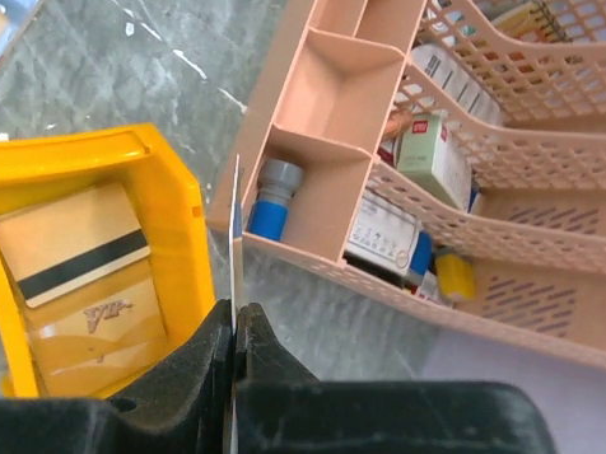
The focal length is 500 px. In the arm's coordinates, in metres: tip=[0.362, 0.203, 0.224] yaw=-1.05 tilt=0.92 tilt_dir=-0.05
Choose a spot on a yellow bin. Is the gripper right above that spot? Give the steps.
Yellow bin: pixel (0, 177)
Spot straight below the gripper: (67, 237)
Offset right in the image ~ -0.040 m
Offset up in the image ~ 0.038 m
Image right, in the arm's axes = (cos(yaw), sin(yaw)) = (cos(-1.05), sin(-1.05)) = (0.498, -0.867)
Image up, in the arm's axes = (-sin(yaw), cos(yaw)) = (0.867, 0.498)
Move = offset right * image right + offset up * image up = -0.040 * (0.498, -0.867) + 0.038 * (0.867, 0.498) = (0.013, 0.054) m
New position = tip + move = (0.362, 0.203) + (0.013, 0.054) = (0.375, 0.257) m
Distance to move = sqrt(0.013**2 + 0.054**2) = 0.056 m
Lined up (within 0.02 m)? 0.056 >= 0.02, so no
